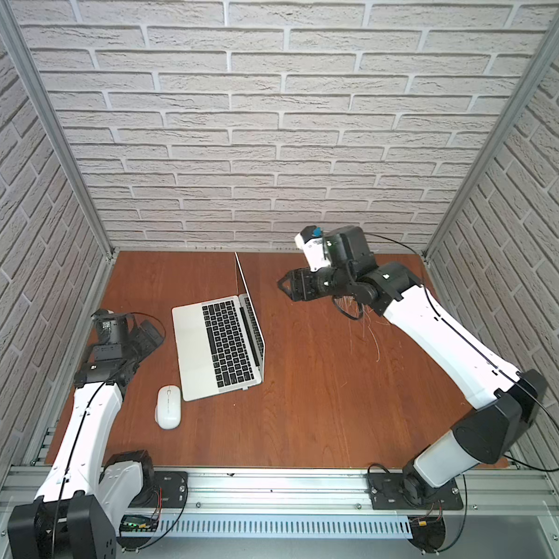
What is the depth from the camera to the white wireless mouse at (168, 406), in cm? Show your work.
Opposite edges: (168, 384), (168, 428)
Real span ≈ 10.9 cm
Span in pixels = 428 − 384 = 44 px
Focal length ≈ 340 px
Depth = focal length × real span / span in pixels = 340 × 10.9 / 44 = 84.2 cm
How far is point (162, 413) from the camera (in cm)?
84.1
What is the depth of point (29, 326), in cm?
83.1
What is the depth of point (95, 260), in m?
1.203
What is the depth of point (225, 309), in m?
1.062
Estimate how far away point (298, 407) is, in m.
0.881
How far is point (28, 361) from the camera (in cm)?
83.5
